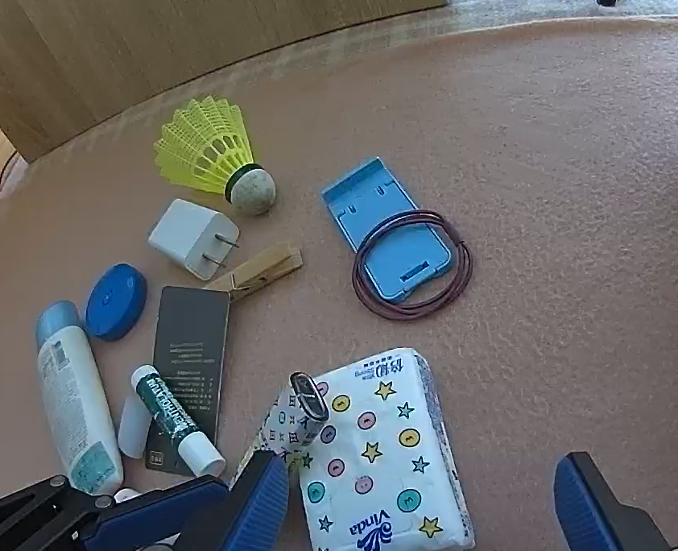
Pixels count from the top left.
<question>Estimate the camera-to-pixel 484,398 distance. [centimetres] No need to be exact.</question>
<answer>about 18 centimetres</answer>
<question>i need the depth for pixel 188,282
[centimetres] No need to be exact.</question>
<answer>about 28 centimetres</answer>
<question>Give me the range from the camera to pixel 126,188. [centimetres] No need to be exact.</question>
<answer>about 38 centimetres</answer>
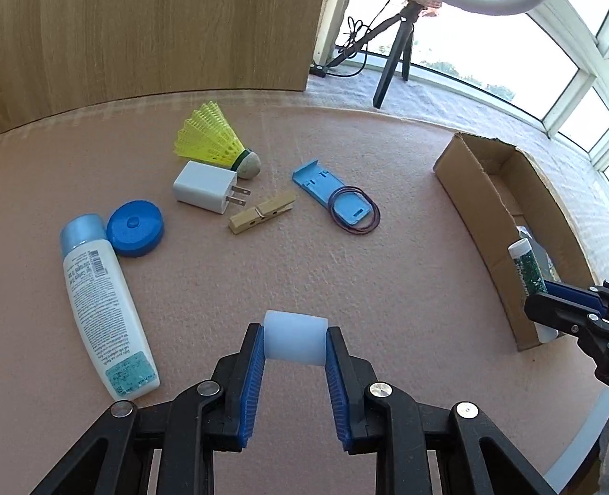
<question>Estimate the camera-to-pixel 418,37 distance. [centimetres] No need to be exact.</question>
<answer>about 47 centimetres</answer>
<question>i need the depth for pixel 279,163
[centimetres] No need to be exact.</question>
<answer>about 29 centimetres</answer>
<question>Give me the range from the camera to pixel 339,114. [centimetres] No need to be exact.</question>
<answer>about 36 centimetres</answer>
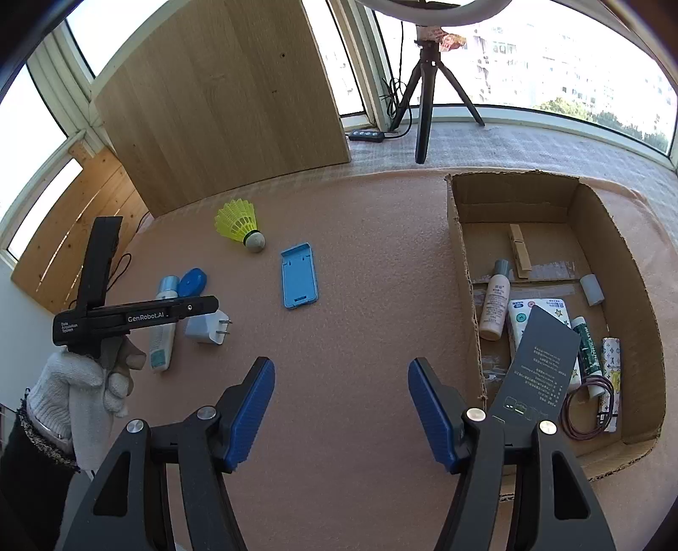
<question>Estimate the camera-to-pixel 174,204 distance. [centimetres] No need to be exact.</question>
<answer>about 51 centimetres</answer>
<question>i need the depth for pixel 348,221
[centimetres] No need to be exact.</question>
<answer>about 31 centimetres</answer>
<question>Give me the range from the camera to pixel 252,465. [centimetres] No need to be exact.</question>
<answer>about 19 centimetres</answer>
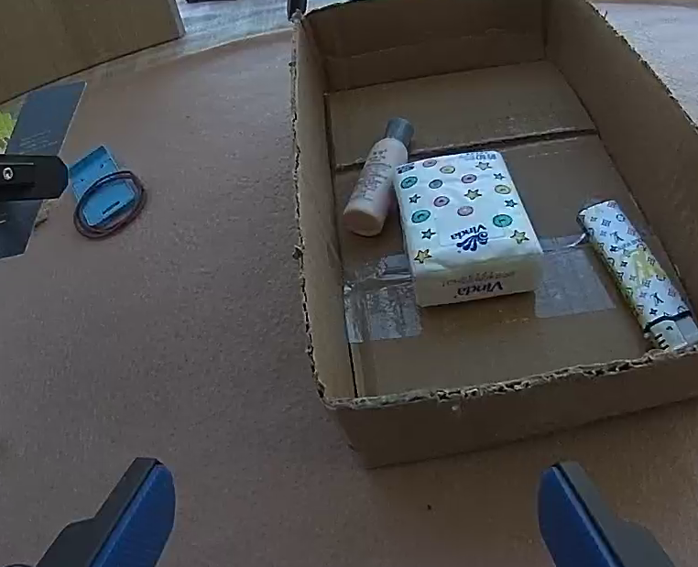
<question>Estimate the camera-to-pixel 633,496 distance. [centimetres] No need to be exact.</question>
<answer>about 18 centimetres</answer>
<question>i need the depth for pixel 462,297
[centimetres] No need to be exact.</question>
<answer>about 23 centimetres</answer>
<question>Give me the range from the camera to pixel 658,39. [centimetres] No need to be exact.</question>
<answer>about 35 centimetres</answer>
